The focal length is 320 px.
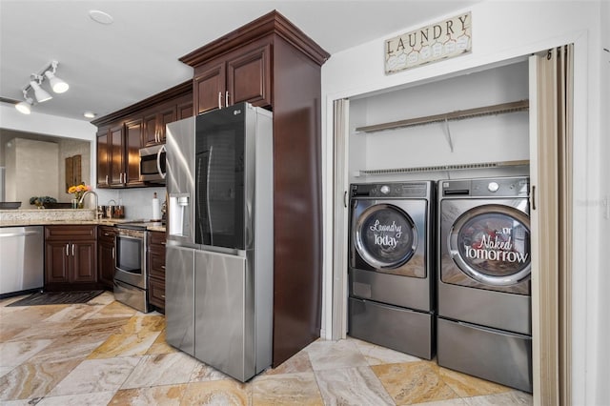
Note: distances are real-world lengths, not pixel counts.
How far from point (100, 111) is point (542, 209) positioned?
486cm

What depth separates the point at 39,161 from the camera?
5801 millimetres

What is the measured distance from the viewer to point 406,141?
2951 mm

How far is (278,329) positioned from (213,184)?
1085 mm

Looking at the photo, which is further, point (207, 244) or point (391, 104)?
point (391, 104)

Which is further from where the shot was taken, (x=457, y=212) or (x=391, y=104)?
(x=391, y=104)

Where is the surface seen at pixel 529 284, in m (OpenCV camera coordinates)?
(1.32, 0.48, 1.86)

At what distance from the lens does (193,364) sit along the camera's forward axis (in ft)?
7.27

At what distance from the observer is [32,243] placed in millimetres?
3918

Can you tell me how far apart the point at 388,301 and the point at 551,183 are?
132cm

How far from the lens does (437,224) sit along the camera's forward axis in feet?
7.28

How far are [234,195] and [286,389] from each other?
1.24 metres

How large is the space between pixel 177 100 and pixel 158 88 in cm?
22

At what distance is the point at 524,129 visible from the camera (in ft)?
7.82

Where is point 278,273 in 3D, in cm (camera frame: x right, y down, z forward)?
(-18, 48, 217)

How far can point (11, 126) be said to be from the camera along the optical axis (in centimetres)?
401

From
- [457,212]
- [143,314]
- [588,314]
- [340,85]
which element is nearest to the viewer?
[588,314]

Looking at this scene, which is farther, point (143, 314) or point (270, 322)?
point (143, 314)

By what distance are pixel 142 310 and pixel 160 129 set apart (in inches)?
79.4

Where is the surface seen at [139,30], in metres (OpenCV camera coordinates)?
(-1.18, -1.23, 2.26)

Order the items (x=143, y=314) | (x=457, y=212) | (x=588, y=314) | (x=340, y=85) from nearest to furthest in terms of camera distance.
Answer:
(x=588, y=314) → (x=457, y=212) → (x=340, y=85) → (x=143, y=314)

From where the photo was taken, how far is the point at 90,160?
4898mm

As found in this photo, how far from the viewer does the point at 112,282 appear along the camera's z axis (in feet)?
12.5
